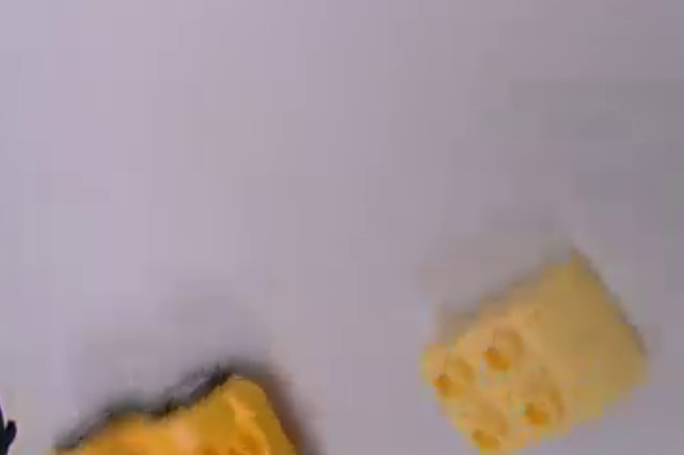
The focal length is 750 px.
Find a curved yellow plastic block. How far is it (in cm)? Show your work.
Location: (534, 368)
Edge pixels: (448, 416), (620, 313)
Size in the image = sqrt((620 - 448)^2 + (416 - 313)^2) = 200 px
Real size: about 5.1 cm
Depth = focal length * real size / size in the image = 750 * 5.1 / 200 = 19.1 cm
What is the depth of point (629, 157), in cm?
18.4
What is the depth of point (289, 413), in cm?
23.6
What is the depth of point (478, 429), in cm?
18.9
